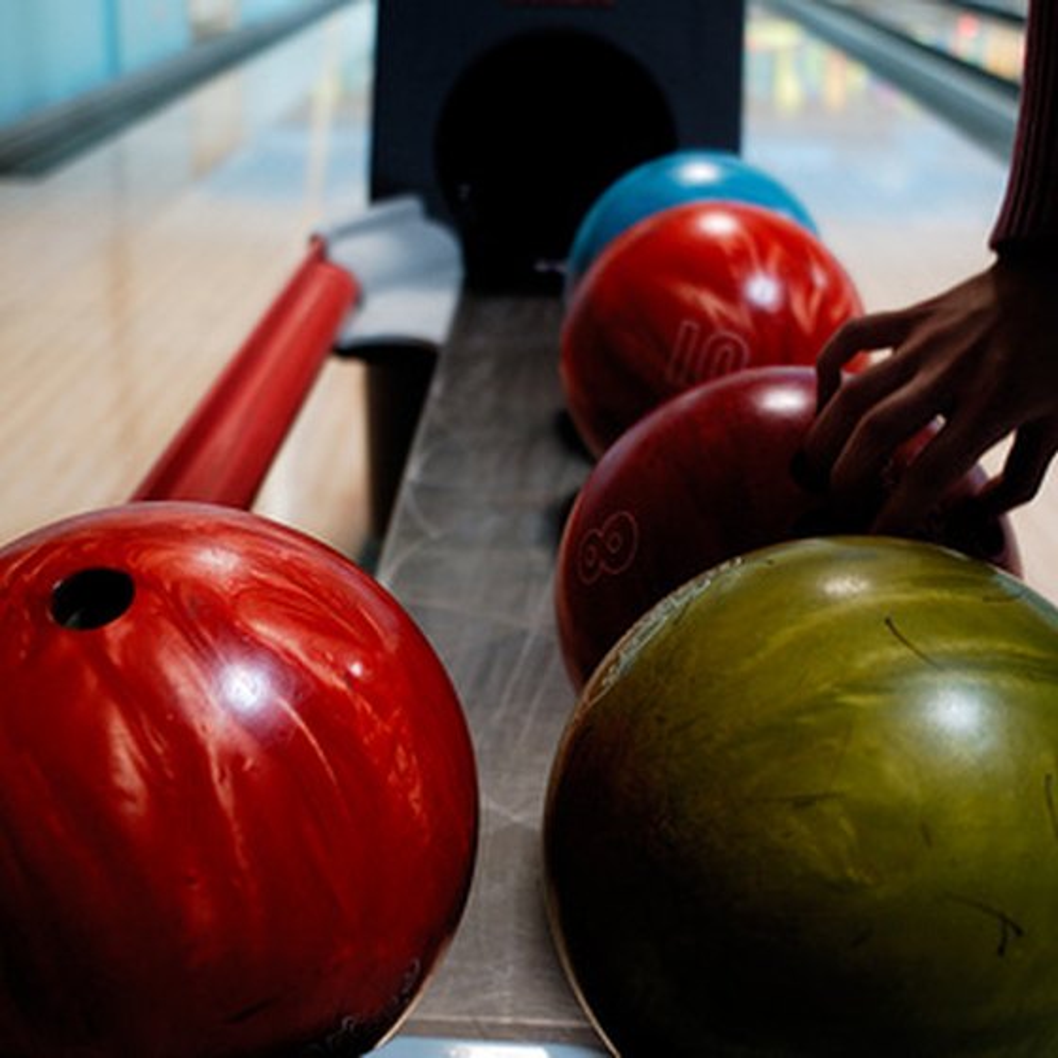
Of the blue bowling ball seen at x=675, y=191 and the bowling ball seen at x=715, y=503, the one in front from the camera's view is the bowling ball.
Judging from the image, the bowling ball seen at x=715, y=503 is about 0.2m long.
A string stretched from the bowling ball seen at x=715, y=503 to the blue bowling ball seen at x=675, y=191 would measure 0.6m.
